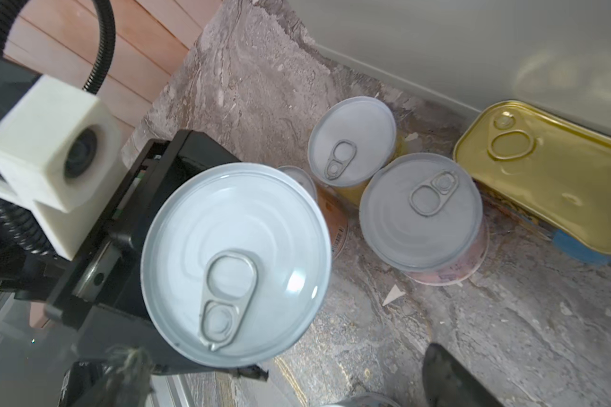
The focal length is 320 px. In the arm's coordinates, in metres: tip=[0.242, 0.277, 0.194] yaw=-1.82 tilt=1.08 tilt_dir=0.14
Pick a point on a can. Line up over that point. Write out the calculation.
Can: at (423, 210)
Going straight down, the gripper lands at: (424, 361)
Gap right in the image ≈ 0.029 m
Gap up in the image ≈ 0.081 m
Image right, in the arm's axes = (cos(yaw), sin(yaw)) = (cos(-1.82), sin(-1.82)) = (-0.247, -0.969)
Image up, in the arm's axes = (-sin(yaw), cos(yaw)) = (0.969, -0.247)
Move = gap right * image right + gap up * image up = 0.029 * (-0.247, -0.969) + 0.081 * (0.969, -0.247) = (0.071, -0.048) m
New position = tip + move = (0.242, 0.277) + (0.071, -0.048) = (0.313, 0.229) m
Distance to move = sqrt(0.071^2 + (-0.048)^2) = 0.086 m
Lined up before moving (within 0.02 m)? 0.086 >= 0.02, so no
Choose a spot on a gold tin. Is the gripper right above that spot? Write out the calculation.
Gold tin: at (608, 190)
Going straight down, the gripper lands at: (424, 361)
Gap right in the image ≈ 0.118 m
Gap up in the image ≈ 0.073 m
Image right, in the arm's axes = (cos(yaw), sin(yaw)) = (cos(-1.82), sin(-1.82)) = (-0.247, -0.969)
Image up, in the arm's axes = (-sin(yaw), cos(yaw)) = (0.969, -0.247)
Move = gap right * image right + gap up * image up = 0.118 * (-0.247, -0.969) + 0.073 * (0.969, -0.247) = (0.042, -0.132) m
New position = tip + move = (0.242, 0.277) + (0.042, -0.132) = (0.284, 0.145) m
Distance to move = sqrt(0.042^2 + (-0.132)^2) = 0.139 m
Lined up (within 0.02 m)? 0.139 >= 0.02, so no
